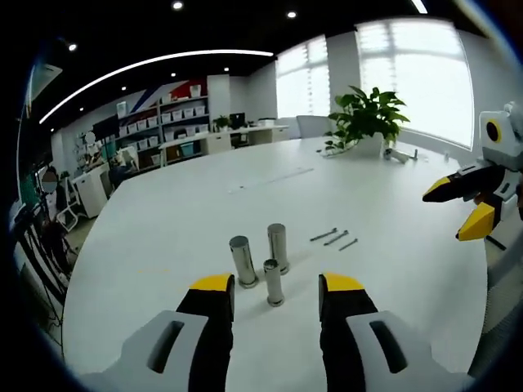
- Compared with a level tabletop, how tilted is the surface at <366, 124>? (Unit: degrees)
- approximately 68°
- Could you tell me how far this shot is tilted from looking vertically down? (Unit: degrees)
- approximately 65°
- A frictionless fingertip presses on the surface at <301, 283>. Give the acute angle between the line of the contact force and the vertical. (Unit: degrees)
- approximately 0°
